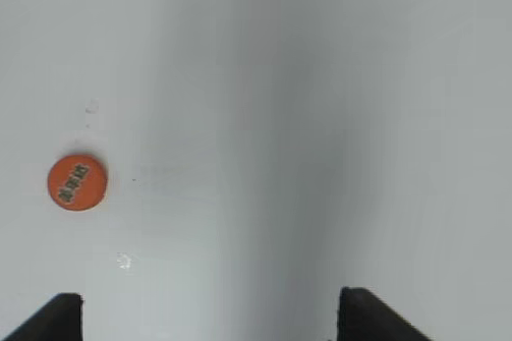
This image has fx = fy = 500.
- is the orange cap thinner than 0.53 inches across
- Nope
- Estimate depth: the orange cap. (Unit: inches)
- About 9.8 inches from the camera.
